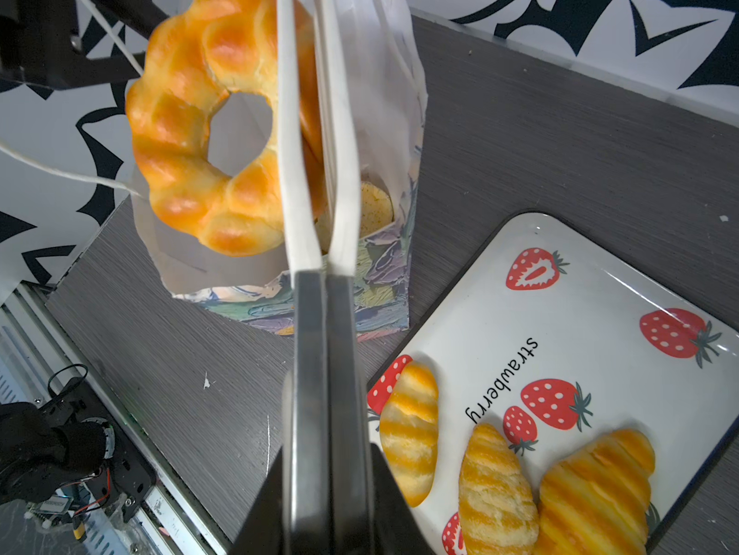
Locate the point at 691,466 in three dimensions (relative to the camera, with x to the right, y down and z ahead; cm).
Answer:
(29.3, 16.2, 32.3)

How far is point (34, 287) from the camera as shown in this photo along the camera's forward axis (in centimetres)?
47.7

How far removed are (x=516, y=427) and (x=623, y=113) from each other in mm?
381

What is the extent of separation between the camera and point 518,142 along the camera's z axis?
0.429 meters

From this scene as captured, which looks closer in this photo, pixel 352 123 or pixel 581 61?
pixel 352 123

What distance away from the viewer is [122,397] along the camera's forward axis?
15.78 inches

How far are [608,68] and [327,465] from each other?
552 mm

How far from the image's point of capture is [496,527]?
0.285 metres

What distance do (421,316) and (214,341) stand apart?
0.279 meters

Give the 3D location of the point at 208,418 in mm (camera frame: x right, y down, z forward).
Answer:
(-212, 172, 383)

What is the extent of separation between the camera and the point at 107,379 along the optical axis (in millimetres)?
409

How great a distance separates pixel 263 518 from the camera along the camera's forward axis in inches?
2.46

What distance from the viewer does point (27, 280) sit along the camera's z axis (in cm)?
47.3

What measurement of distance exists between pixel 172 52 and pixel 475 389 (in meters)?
0.368

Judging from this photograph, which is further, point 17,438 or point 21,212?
point 21,212

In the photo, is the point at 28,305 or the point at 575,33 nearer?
the point at 575,33

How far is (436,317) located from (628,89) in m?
0.364

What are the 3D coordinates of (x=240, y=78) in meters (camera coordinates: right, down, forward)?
(-0.048, -0.068, 0.110)

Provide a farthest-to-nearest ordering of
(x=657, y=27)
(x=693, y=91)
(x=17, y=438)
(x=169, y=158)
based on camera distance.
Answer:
(x=693, y=91)
(x=657, y=27)
(x=17, y=438)
(x=169, y=158)

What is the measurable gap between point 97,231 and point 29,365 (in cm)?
22.0

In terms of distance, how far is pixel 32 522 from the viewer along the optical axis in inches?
14.26

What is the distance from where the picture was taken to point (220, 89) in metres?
0.118

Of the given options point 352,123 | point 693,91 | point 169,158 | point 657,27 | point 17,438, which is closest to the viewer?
point 352,123
